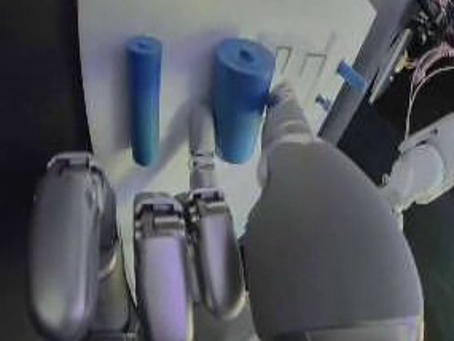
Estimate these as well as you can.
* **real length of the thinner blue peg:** 0.05m
